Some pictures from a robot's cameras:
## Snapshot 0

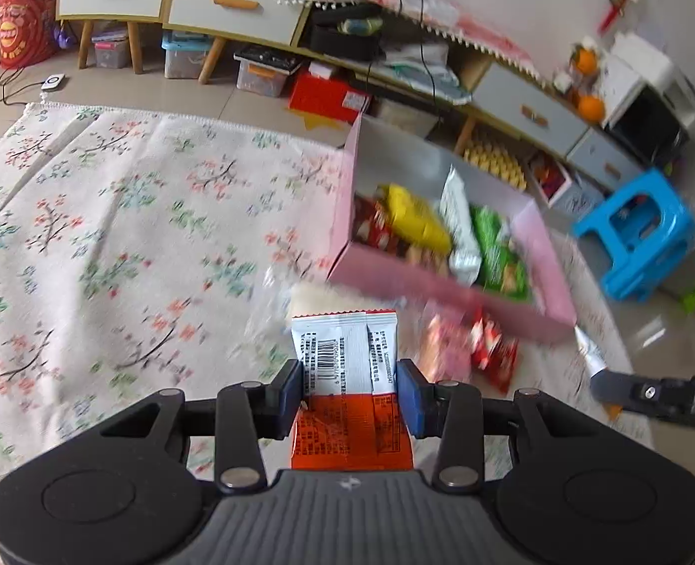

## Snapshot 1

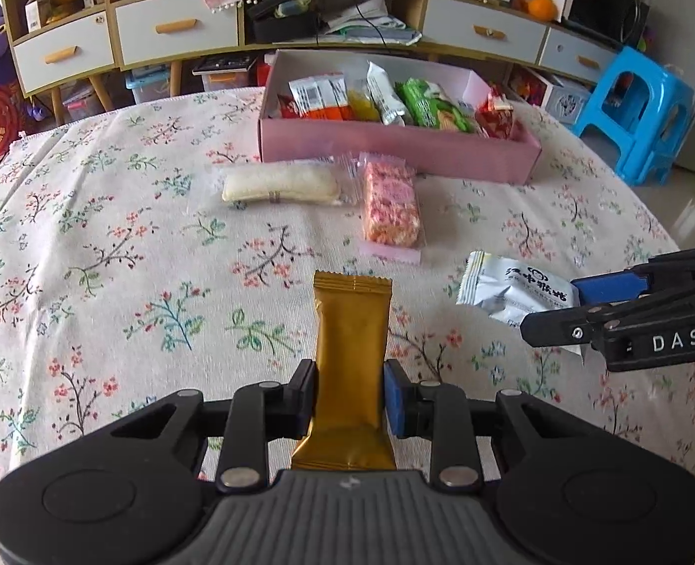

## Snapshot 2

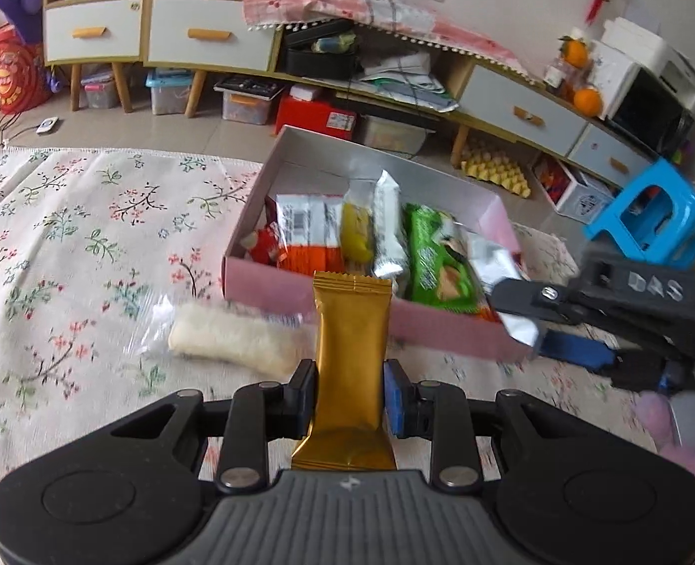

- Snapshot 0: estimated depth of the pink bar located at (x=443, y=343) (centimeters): 26.3
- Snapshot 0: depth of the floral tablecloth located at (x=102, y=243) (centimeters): 22.3
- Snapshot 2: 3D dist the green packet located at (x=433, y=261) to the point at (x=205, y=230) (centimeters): 18.8
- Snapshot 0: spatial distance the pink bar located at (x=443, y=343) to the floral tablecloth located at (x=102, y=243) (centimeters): 25.9
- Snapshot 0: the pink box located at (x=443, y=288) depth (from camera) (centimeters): 27.6
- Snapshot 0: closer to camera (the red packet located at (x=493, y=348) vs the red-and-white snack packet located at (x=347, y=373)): red-and-white snack packet
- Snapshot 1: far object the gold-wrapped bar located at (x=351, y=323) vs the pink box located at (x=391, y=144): pink box
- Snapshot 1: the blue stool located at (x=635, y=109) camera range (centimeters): 110.3
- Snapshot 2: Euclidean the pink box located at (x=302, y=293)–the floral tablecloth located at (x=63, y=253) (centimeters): 20.3
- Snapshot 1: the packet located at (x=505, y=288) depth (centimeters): 18.1
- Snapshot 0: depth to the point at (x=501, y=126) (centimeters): 107.2
